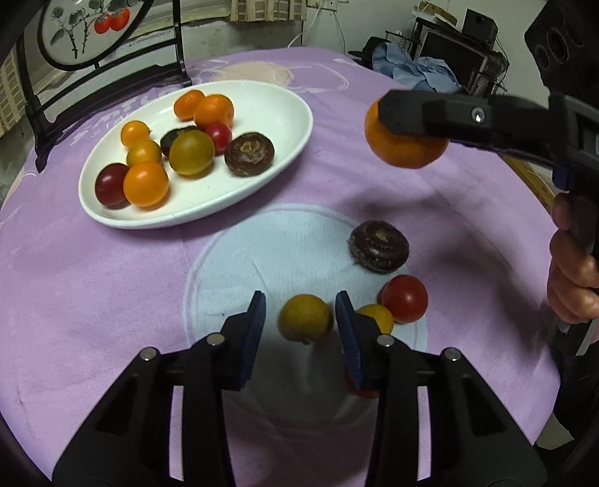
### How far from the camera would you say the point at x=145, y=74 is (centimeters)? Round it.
About 29 cm from the camera.

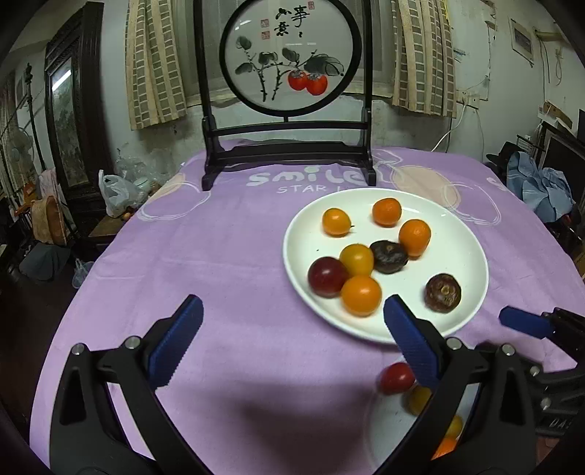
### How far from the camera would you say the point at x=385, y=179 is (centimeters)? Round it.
About 43 cm from the camera.

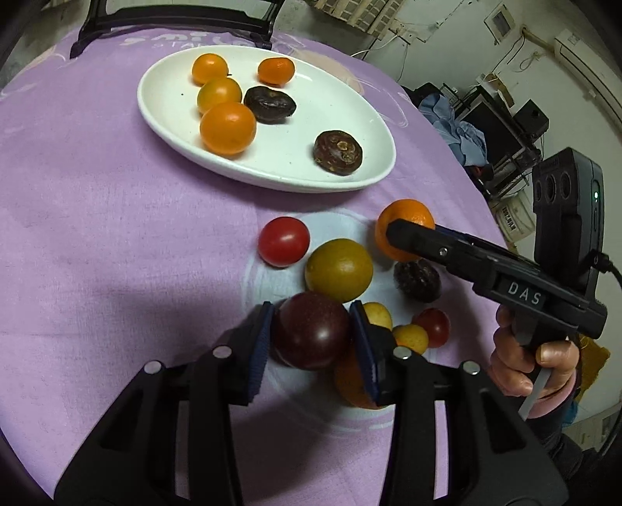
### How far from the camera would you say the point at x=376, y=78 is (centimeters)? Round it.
About 46 cm from the camera.

